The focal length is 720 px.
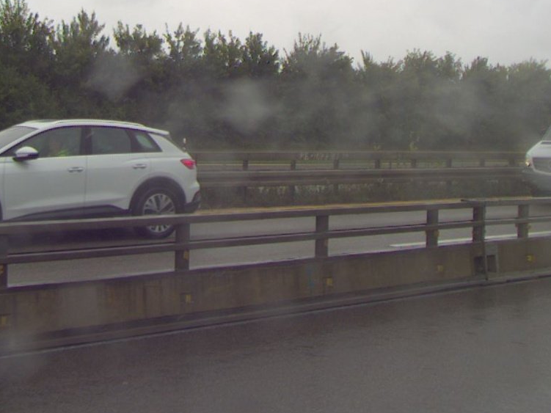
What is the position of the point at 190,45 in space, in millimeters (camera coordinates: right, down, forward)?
(-5408, -9896, 45289)

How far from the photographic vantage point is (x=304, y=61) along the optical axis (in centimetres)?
5056

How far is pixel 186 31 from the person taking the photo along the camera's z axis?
44584 mm

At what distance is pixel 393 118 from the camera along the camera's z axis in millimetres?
55320

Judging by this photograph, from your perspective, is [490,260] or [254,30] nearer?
[490,260]

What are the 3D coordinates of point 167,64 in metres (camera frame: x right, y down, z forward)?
(-6.70, -8.47, 44.18)

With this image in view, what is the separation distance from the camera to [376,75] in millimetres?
55533

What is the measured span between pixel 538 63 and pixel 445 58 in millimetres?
12004

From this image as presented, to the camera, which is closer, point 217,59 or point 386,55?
point 217,59

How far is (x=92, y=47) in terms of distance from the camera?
41.3m

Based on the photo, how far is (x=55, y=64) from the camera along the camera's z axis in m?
39.1

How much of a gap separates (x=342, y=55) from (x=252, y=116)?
331 inches

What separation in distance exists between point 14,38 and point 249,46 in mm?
16451

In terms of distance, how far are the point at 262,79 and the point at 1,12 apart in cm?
1832

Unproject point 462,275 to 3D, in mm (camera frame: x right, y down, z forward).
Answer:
(1819, 639, 7722)

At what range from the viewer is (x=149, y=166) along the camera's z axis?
996cm

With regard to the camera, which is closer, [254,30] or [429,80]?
[254,30]

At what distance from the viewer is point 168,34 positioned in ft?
149

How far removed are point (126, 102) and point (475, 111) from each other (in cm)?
3128

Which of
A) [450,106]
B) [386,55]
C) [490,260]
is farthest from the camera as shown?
[450,106]

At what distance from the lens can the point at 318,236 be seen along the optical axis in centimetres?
649

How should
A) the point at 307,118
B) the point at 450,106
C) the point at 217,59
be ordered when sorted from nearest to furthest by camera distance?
the point at 217,59 → the point at 307,118 → the point at 450,106

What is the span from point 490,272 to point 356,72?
45.4 m
